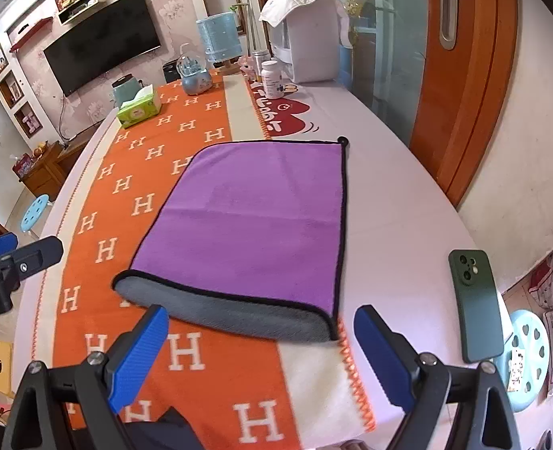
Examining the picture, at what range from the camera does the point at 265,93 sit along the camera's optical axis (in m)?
0.587

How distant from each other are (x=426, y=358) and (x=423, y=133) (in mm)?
461

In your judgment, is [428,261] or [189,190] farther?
[189,190]

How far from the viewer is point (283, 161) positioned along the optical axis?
41.1 cm

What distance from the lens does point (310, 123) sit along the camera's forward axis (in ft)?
1.622

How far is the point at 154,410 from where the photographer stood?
7.74 inches

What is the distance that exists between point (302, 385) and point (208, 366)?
0.105 m

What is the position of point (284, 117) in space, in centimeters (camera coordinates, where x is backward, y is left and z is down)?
(-52.1, -2.2, -24.5)

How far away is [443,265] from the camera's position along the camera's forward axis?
272mm

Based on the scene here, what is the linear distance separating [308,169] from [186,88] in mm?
574

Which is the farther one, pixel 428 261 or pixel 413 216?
pixel 413 216

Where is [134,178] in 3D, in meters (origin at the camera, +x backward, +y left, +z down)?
(-0.461, 0.305, -0.105)

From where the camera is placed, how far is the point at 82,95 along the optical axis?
1.597 meters

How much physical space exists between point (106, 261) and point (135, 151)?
32.8cm

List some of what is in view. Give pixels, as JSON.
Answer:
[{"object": "green phone", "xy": [475, 307]}]

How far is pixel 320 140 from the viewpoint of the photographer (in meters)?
0.452

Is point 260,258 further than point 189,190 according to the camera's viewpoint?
No

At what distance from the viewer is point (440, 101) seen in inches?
12.15
